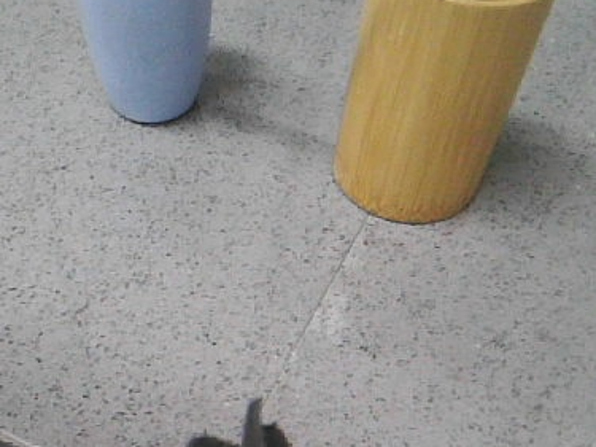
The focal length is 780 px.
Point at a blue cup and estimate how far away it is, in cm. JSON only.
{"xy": [145, 10], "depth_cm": 38.8}
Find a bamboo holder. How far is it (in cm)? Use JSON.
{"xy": [442, 105], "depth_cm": 35.4}
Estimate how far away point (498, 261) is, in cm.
40.1
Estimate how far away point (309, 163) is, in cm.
44.6
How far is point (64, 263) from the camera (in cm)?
39.6
